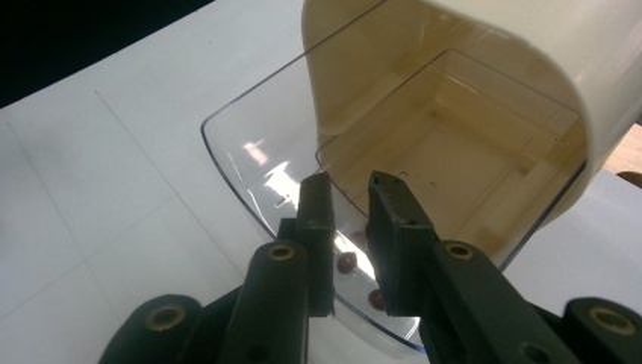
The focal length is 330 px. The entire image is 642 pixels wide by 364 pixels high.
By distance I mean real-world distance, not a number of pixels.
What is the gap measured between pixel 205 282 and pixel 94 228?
4.85 inches

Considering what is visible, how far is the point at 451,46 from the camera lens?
0.27 meters

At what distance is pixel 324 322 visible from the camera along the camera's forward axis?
0.25 meters

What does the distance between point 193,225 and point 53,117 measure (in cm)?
23.3

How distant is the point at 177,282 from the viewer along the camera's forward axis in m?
0.27

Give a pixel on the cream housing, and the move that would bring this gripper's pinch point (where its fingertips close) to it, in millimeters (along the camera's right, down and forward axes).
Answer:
[485, 52], offset (121, -108, 146)

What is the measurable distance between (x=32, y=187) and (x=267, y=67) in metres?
0.27

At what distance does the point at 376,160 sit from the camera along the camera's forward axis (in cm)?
29.4

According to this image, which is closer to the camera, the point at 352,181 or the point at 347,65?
the point at 347,65

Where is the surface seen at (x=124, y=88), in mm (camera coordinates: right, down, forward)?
(-234, -111, 391)

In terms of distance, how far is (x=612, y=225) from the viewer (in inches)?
10.74

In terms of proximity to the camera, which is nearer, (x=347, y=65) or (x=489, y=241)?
(x=347, y=65)

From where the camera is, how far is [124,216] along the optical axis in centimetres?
30.3

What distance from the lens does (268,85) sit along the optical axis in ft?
0.51

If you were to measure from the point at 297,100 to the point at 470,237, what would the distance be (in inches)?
6.73

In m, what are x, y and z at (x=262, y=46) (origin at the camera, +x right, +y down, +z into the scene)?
(-0.073, -0.172, 0.417)

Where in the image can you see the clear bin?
(258,163)

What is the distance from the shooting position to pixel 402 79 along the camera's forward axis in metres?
0.24

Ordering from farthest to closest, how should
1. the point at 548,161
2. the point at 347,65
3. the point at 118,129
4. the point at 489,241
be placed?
the point at 118,129 → the point at 548,161 → the point at 489,241 → the point at 347,65
